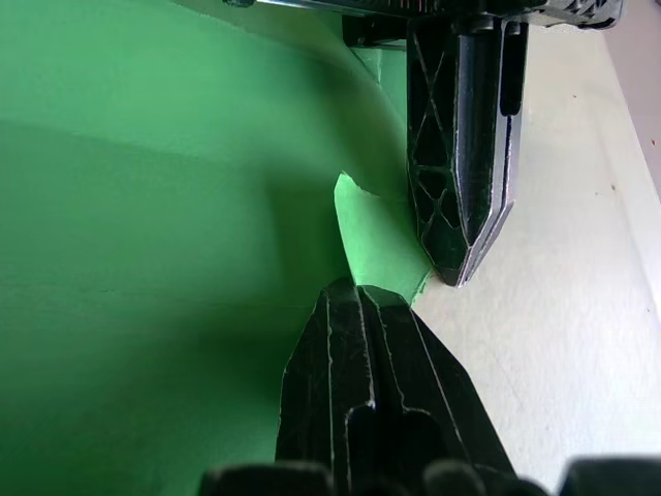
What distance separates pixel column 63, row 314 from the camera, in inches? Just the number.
3.0
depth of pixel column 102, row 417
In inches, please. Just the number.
2.9
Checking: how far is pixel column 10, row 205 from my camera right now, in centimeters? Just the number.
7.6
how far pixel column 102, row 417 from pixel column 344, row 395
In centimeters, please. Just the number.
4.7
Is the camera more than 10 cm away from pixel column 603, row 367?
yes
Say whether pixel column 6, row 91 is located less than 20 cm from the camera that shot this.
yes
